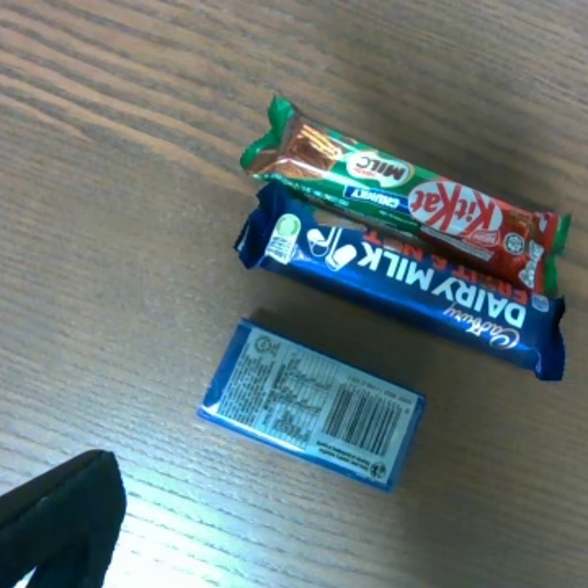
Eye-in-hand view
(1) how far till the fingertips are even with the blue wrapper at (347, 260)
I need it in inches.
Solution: 5.0 inches
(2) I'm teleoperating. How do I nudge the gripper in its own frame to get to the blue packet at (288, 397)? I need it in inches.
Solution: 1.0 inches left; 1.8 inches down; 3.4 inches forward
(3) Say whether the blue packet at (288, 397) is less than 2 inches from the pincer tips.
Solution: nope
